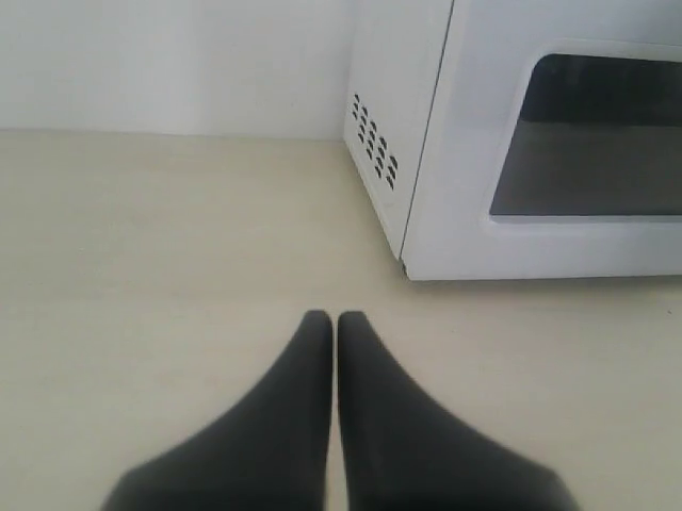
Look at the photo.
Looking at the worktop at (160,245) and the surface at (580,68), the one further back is the worktop at (160,245).
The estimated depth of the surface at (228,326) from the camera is 385 mm.
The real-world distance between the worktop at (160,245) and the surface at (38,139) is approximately 268 mm.
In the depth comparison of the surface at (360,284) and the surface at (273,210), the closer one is the surface at (360,284).
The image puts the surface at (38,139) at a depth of 609 mm.
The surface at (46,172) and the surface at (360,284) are 354 mm apart.
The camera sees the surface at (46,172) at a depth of 547 mm.
